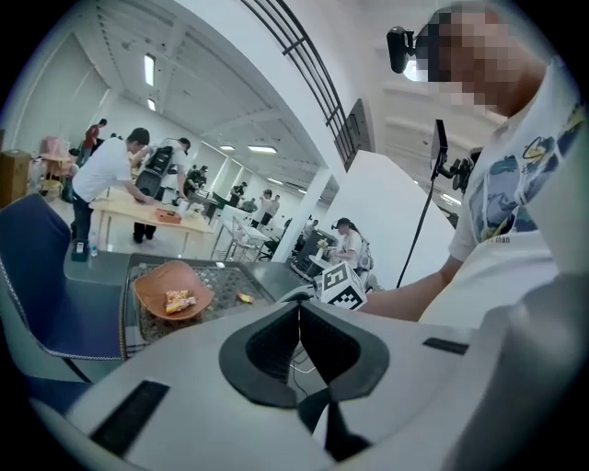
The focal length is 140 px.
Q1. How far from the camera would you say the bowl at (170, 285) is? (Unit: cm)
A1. Approx. 38.2 cm.

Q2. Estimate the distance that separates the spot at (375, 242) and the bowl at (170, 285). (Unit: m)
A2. Approx. 3.449 m.

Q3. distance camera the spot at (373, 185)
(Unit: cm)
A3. Approx. 318.0 cm.

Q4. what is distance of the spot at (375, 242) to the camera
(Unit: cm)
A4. Approx. 296.0 cm.

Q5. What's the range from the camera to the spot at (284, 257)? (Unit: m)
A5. Approx. 3.252 m.

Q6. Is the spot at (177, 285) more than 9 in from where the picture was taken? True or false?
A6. True.

